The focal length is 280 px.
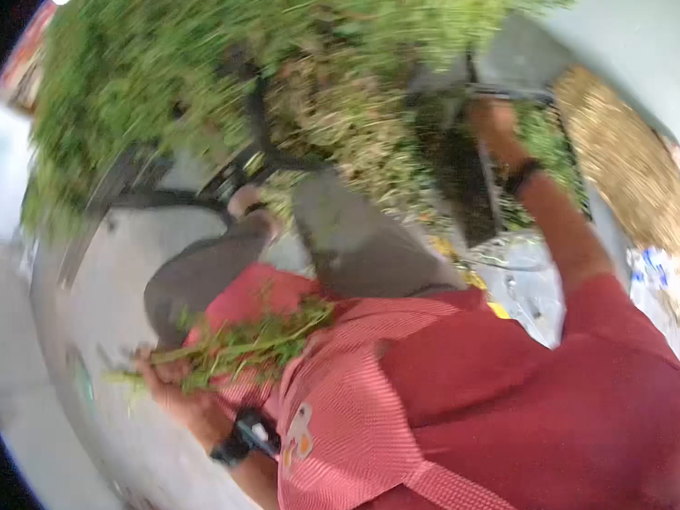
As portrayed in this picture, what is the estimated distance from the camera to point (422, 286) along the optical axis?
1.277 ft

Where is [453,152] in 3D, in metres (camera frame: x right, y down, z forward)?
(0.380, -0.355, 0.863)

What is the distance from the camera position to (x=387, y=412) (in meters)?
0.188

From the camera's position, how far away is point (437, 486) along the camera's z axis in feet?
0.409

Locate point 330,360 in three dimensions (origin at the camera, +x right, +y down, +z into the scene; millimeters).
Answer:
(-13, 114, 292)

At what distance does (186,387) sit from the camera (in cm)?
27.8

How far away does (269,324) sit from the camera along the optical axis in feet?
1.119

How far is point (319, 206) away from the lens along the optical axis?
1.500ft

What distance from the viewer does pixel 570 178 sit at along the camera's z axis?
1.906ft

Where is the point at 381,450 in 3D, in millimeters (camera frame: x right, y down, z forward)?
(23, 140, 165)

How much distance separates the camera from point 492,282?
88.4 cm

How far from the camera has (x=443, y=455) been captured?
5.48 inches
